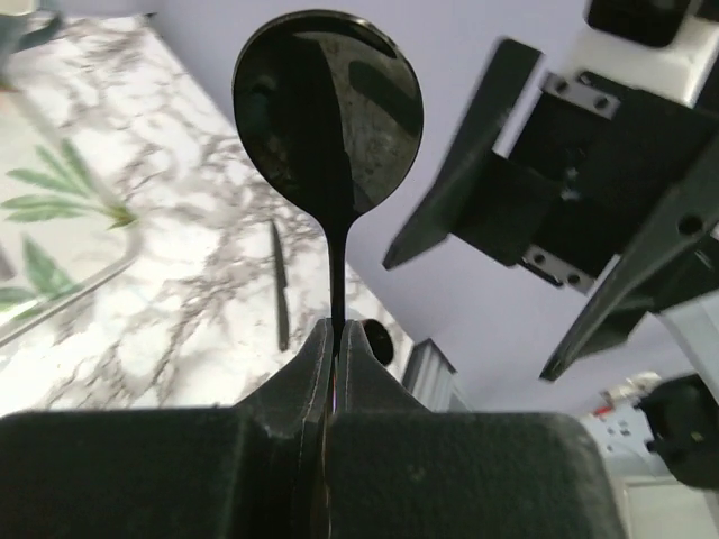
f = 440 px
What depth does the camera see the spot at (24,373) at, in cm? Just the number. 36.0
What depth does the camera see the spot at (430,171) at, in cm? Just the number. 69.7
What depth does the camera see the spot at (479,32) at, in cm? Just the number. 58.7
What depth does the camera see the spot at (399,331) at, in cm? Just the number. 82.0
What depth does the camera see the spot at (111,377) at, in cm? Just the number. 40.9
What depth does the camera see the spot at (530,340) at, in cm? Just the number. 79.1
